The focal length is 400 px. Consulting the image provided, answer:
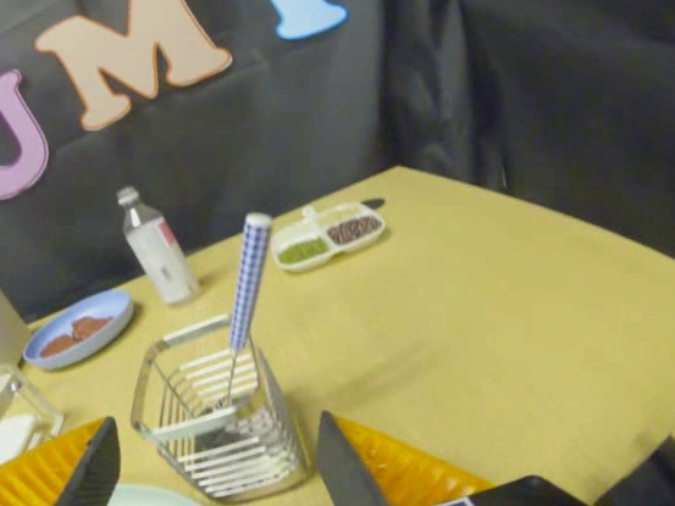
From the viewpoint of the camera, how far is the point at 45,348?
483mm

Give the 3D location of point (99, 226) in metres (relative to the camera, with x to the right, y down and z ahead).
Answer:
(-0.519, -0.075, 0.770)

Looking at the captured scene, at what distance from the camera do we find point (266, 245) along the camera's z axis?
0.601 ft

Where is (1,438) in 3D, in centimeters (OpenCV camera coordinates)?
(-33.0, 22.7, 26.0)

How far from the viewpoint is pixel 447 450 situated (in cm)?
19.3

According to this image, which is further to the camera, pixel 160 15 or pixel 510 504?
pixel 160 15

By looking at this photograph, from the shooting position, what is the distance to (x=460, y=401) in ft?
0.744

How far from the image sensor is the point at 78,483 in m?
0.075

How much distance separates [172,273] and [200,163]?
384mm

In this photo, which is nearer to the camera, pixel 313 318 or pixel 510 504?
pixel 510 504

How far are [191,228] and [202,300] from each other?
1.192ft

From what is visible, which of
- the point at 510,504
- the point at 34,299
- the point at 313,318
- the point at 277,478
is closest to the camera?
the point at 510,504

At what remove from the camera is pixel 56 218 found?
2.397 ft

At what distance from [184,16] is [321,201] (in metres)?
0.537

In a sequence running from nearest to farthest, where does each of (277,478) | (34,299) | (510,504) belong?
(510,504) → (277,478) → (34,299)

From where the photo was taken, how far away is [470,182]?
2.773 ft

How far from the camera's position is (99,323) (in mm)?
508

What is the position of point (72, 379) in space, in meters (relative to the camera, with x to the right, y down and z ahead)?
(-0.316, 0.183, 0.389)

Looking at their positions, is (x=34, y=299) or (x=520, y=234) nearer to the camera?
(x=520, y=234)

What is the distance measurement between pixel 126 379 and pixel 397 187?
0.588 m

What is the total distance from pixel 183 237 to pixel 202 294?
34.9 cm

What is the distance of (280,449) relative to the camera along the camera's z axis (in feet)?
0.599

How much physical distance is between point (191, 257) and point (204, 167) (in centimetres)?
22.3
